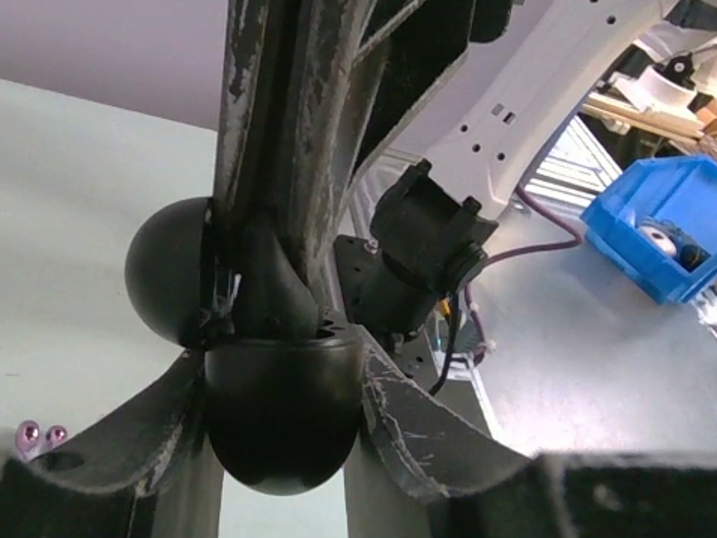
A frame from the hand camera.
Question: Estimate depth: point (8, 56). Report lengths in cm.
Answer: The camera is 65.7cm from point (8, 56).

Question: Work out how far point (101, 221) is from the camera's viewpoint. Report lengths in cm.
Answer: 53.3cm, roughly.

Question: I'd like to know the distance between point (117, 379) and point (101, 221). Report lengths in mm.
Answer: My estimate is 165mm.

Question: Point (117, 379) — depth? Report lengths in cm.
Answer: Around 43.0cm.

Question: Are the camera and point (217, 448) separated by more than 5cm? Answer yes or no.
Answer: Yes.

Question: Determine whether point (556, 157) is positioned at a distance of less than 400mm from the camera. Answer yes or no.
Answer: No.

